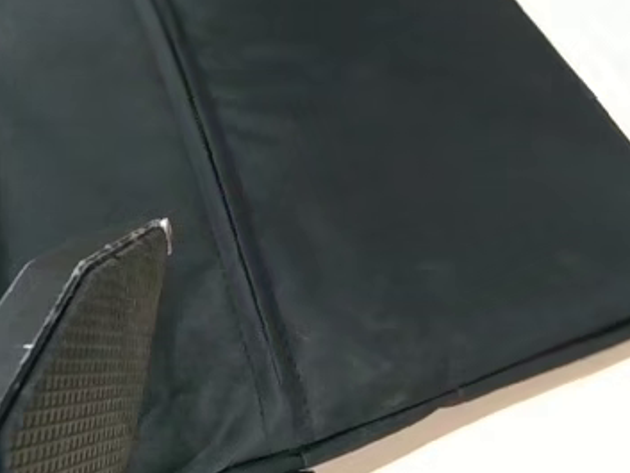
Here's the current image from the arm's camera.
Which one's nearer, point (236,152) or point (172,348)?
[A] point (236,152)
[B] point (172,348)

B

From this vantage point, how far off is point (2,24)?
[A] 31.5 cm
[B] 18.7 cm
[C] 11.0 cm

A

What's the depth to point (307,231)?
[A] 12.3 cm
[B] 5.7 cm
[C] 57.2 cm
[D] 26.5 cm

D

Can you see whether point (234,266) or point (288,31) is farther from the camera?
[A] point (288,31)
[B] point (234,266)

A

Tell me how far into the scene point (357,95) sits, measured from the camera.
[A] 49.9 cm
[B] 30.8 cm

B

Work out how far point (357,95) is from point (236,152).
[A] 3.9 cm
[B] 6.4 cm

B

